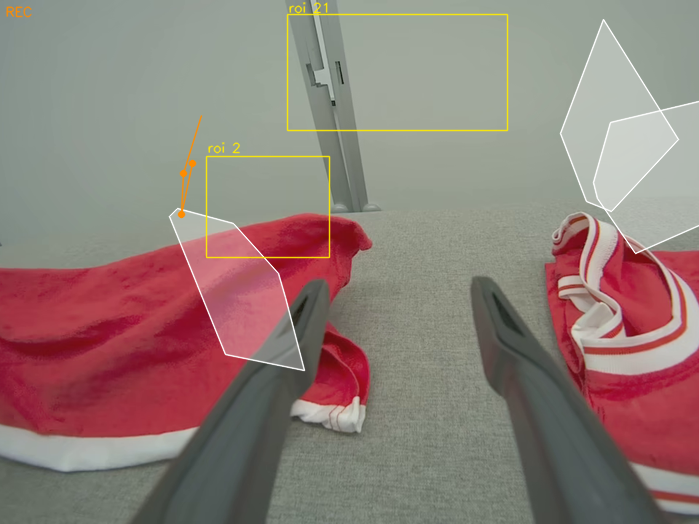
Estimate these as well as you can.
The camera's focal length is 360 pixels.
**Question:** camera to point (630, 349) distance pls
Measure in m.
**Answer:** 0.159

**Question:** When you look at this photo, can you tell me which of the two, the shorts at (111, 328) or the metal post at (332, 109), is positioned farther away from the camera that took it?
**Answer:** metal post

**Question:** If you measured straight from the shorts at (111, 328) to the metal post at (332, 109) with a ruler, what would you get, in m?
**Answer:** 0.536

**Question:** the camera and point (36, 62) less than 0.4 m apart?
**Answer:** nope

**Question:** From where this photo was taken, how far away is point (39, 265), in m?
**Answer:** 0.455

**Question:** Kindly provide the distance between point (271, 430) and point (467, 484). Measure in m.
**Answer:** 0.141

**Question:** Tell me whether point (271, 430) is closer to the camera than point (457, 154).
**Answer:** yep

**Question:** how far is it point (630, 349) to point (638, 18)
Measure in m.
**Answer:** 0.566

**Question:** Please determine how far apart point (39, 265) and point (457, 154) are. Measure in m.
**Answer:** 0.624

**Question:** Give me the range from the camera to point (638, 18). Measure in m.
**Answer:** 0.459

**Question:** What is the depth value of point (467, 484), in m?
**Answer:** 0.167

